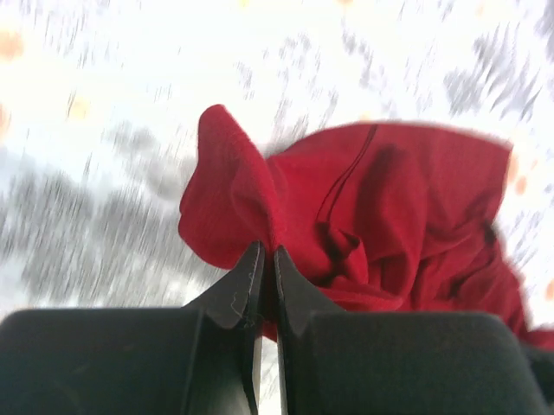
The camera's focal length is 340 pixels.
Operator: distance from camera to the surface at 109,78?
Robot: 20 centimetres
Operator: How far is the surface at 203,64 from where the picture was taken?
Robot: 22 centimetres
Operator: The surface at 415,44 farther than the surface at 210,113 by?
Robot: 13 centimetres
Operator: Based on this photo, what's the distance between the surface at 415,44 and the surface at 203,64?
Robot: 21 centimetres
